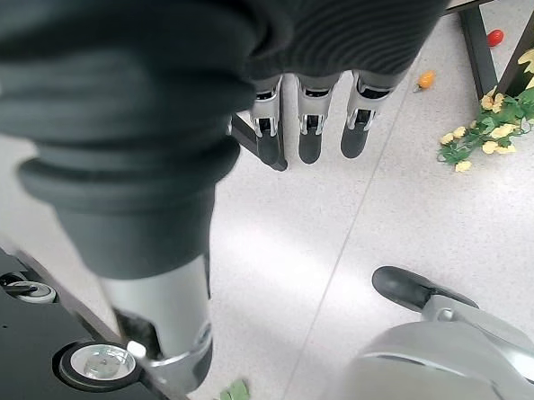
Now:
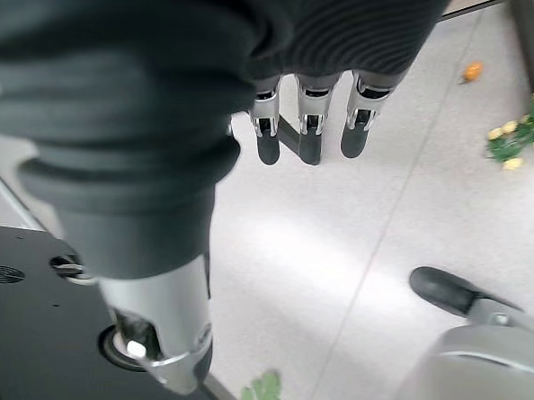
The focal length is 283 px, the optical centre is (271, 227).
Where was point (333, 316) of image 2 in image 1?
[301, 320]
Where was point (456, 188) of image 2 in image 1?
[413, 190]
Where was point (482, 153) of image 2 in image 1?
[436, 157]
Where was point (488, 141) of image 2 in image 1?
[441, 145]
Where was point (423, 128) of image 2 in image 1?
[382, 133]
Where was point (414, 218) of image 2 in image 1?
[376, 220]
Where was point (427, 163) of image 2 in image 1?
[386, 167]
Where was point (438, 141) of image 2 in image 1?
[395, 146]
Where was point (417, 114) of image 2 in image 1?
[376, 120]
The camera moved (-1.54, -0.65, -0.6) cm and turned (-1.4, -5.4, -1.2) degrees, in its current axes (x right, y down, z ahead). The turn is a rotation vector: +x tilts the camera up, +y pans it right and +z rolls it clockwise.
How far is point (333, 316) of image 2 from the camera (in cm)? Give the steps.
In image 1: (301, 320)
Lens distortion: small
With the camera's turn undone = (301, 320) rotated by (1.4, 5.4, 1.2) degrees = (326, 315)
Parallax in x = 326 − 333 = -7 px, too small to triangulate
Depth by eye ≈ 68.0 cm
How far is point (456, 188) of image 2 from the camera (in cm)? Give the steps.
In image 1: (413, 190)
Lens distortion: small
With the camera's turn undone = (413, 190) rotated by (1.4, 5.4, 1.2) degrees = (450, 184)
Parallax in x = 450 − 456 = -6 px, too small to triangulate
Depth by eye ≈ 57.8 cm
